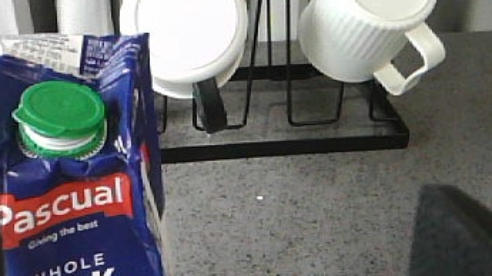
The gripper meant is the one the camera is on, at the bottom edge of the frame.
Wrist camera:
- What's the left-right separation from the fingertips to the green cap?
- 5.5cm left
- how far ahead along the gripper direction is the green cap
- 12.7cm
